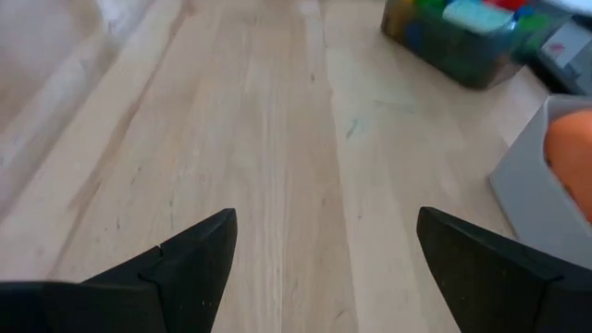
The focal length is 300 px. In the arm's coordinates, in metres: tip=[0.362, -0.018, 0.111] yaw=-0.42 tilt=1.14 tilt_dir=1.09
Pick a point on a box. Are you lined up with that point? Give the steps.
Box: pixel (546, 216)
Where the gripper would land if it went straight down: (294, 316)
Gap right in the picture ≈ 0.177 m
Gap up in the picture ≈ 0.060 m
Picture right, in the arm's axes = (cos(yaw), sin(yaw)) = (cos(-0.42), sin(-0.42)) = (0.913, -0.408)
Picture up, in the arm's axes = (-sin(yaw), cos(yaw)) = (0.408, 0.913)
Move = gap right * picture right + gap up * picture up = 0.177 * (0.913, -0.408) + 0.060 * (0.408, 0.913) = (0.186, -0.017) m
Target = tip + move = (0.362, -0.018) + (0.186, -0.017) = (0.548, -0.035) m
Distance to move = sqrt(0.186^2 + (-0.017)^2) = 0.187 m
Lined up (within 0.02 m)? 0.187 >= 0.02, so no
